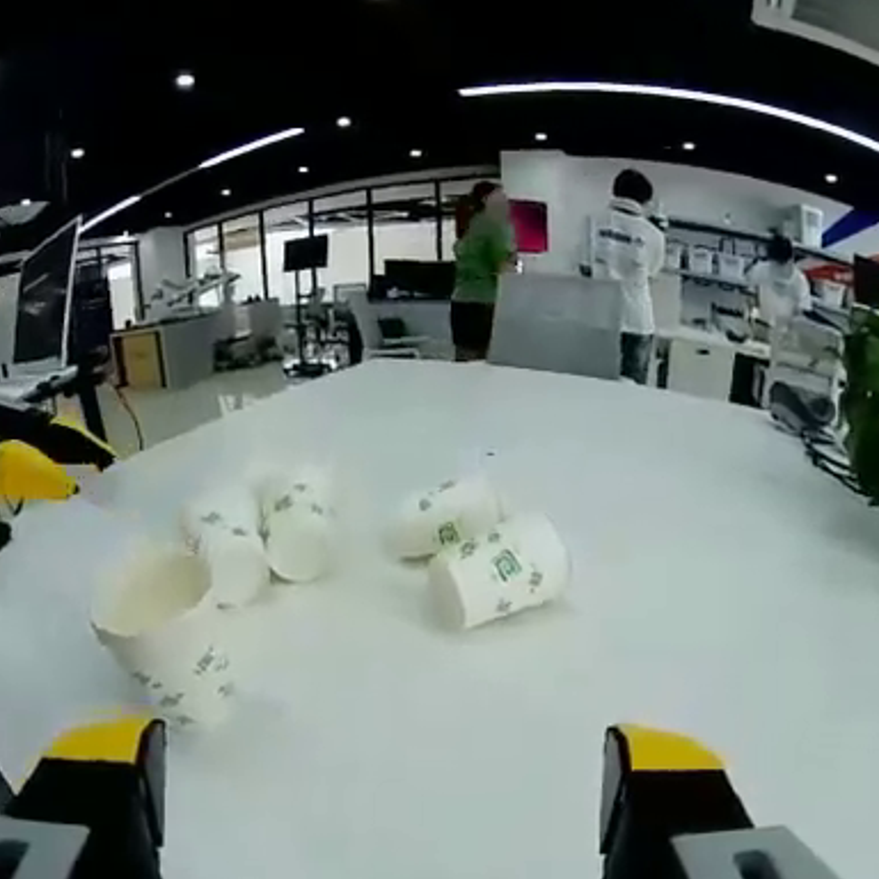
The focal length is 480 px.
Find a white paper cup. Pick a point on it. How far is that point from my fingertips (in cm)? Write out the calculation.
Where the fingertips would meet: at (421, 693), depth ~ 12.8 cm
White paper cup: at (298, 520), depth ~ 36.6 cm
Forward = object depth - fingertip depth = 36.6 - 12.8 = 23.8 cm
Right of the fingertips ~ -7.4 cm
Down from the fingertips ~ -3.7 cm
Total distance = sqrt(forward**2 + right**2 + down**2) = sqrt(23.8**2 + (-7.4)**2 + (-3.7)**2) = 25.2 cm
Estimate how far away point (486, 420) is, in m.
0.751
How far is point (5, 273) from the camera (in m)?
3.936
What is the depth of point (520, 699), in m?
0.260
